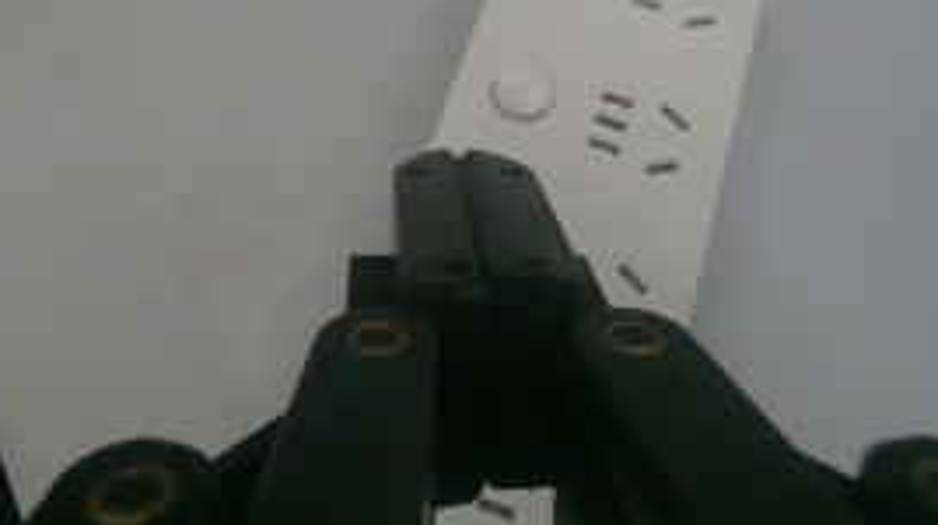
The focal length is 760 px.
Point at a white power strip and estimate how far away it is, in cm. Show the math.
Pixel: (607, 50)
Opposite edges: (470, 49), (733, 122)
Size in pixels = sqrt((733 - 470)^2 + (122 - 49)^2) = 273 px
Actual size: about 6.6 cm
Depth = focal length * actual size / size in pixels = 760 * 6.6 / 273 = 18.4 cm
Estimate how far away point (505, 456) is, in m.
0.08
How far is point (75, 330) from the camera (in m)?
0.19
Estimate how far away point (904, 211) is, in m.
0.21
